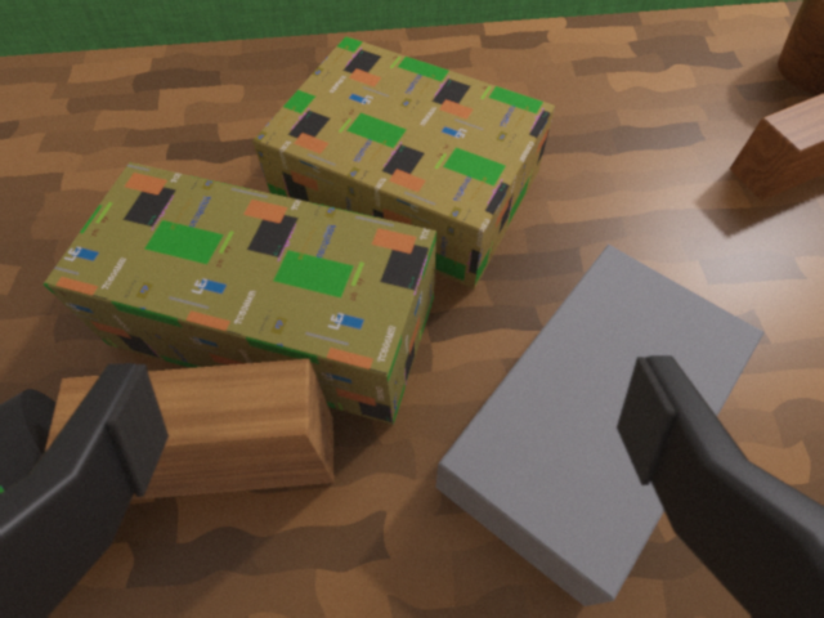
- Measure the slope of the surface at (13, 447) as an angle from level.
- 7°
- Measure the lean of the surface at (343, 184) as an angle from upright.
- 1°
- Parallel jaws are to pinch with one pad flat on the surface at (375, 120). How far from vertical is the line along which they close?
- 0°
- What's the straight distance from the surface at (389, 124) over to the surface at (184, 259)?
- 11.8 cm
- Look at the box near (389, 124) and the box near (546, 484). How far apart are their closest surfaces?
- 4.4 cm
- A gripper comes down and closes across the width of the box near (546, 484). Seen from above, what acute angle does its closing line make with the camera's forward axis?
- 51°
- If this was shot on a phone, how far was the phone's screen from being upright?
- 60°
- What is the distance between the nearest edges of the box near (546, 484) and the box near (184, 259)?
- 3.1 cm
